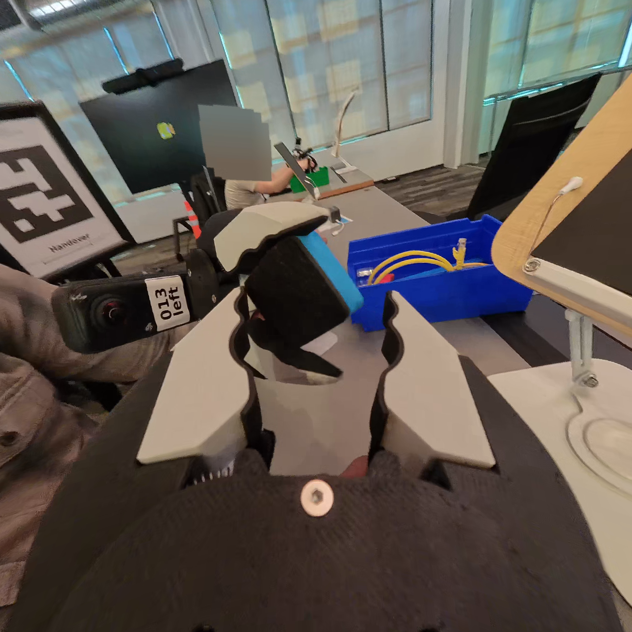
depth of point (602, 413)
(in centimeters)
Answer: I'd say 27.8 centimeters.
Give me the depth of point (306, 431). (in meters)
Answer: I'd say 0.349 meters.
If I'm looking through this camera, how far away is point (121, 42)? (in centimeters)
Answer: About 366.2 centimeters.
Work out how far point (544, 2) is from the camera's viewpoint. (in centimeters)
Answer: It's 355.1 centimeters away.
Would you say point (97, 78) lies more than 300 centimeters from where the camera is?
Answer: Yes
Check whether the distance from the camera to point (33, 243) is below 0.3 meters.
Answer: No
